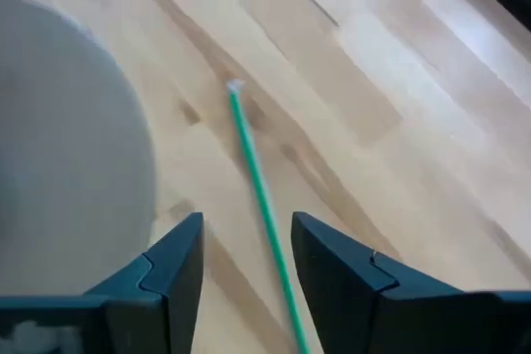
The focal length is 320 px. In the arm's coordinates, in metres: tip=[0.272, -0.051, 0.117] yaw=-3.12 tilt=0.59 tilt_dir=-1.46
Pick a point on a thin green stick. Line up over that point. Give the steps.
Thin green stick: pixel (265, 212)
Spot straight below the gripper: (249, 241)
Error right in the image ≈ 0.012 m
Error up in the image ≈ 0.022 m
Image right, in the arm's axes = (cos(yaw), sin(yaw)) = (cos(-3.12), sin(-3.12)) = (-1.000, -0.022)
Image up, in the arm's axes = (-sin(yaw), cos(yaw)) = (0.022, -1.000)
Move = error right × image right + error up × image up = 0.012 × (-1.000, -0.022) + 0.022 × (0.022, -1.000) = (-0.012, -0.022) m
Goal = tip + move = (0.272, -0.051) + (-0.012, -0.022) = (0.260, -0.073) m
Distance to move = √((-0.012)² + (-0.022)²) = 0.025 m
Lined up before the move (within 0.02 m)? 0.025 ≥ 0.02, so no
